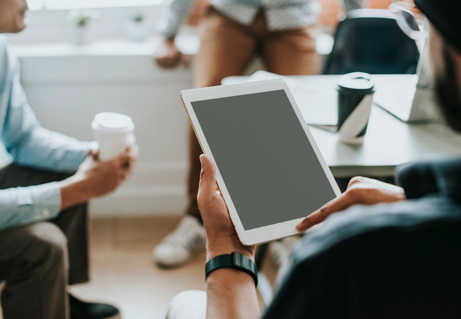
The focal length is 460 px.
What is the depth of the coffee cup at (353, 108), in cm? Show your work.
Endpoints: (355, 72), (355, 145)
Physical size ≈ 15.5 cm
Apparent size = 145 - 72 = 73 px
Distance = focal length * physical size / apparent size = 460 * 15.5 / 73 = 97.7 cm
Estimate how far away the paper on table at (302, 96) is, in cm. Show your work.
Endpoints: (247, 79), (334, 85)
Physical size ≈ 22.6 cm
Apparent size = sqrt((334 - 247)^2 + (85 - 79)^2) = 87 px
Distance = focal length * physical size / apparent size = 460 * 22.6 / 87 = 119.5 cm
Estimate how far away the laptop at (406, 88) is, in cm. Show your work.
Endpoints: (421, 44), (421, 123)
Physical size ≈ 19.0 cm
Apparent size = 123 - 44 = 79 px
Distance = focal length * physical size / apparent size = 460 * 19.0 / 79 = 110.6 cm
